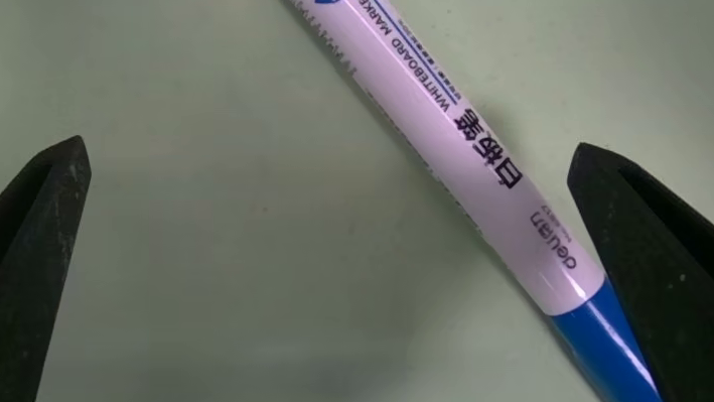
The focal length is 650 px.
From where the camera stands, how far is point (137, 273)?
14.8cm

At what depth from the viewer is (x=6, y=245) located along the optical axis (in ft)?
0.28

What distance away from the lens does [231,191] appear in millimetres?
150

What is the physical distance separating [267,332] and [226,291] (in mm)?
14

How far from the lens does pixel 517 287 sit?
15.8 cm

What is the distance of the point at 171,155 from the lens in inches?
5.81

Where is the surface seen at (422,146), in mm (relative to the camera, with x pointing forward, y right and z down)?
(143, 14, -12)

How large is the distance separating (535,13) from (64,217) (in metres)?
0.12

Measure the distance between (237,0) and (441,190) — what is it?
65 millimetres

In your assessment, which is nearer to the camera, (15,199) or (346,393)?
(15,199)

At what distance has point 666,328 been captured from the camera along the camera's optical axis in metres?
0.10

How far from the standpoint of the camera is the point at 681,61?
0.16 m

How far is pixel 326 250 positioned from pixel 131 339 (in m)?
0.05

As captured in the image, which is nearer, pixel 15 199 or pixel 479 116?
pixel 15 199

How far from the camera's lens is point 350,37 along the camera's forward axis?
13.7cm

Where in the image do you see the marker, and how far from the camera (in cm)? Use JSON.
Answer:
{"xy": [429, 105], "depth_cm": 13.9}

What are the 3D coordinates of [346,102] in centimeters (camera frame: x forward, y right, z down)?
(15.2, -0.3, -2.3)
